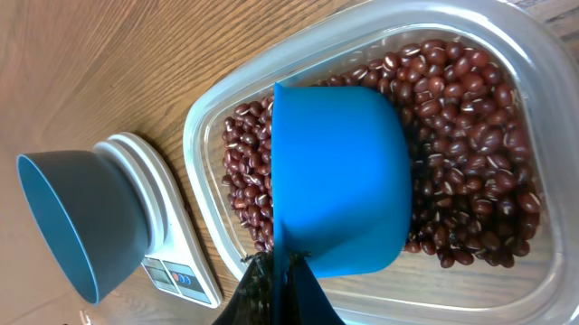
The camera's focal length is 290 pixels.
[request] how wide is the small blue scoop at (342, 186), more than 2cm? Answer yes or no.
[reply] Yes
